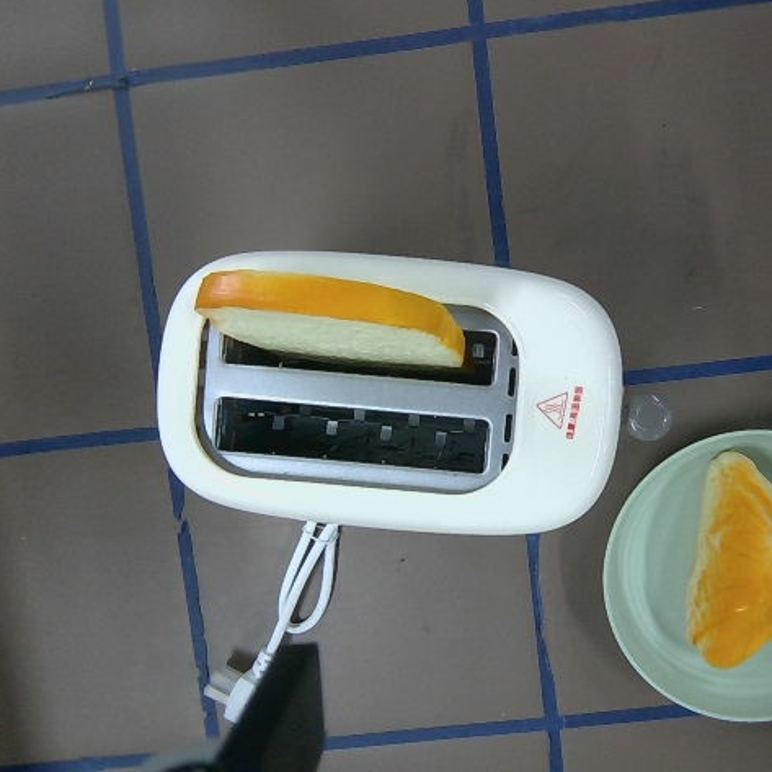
Determine the physical width of the toaster. Measure in millimetres. No need to be exact. Tell me briefly.
Width-wise, the toaster comes in at 129 millimetres.
How far does the toaster lie from the point of view of this shot, in millimetres? No need to be exact. Use a full sentence.
As far as I can tell, the toaster is 360 millimetres from the camera.
Longest side of the toaster — how long, in millimetres? No need to be exact. Tell me briefly.
Measured end to end, the toaster is approximately 220 millimetres.
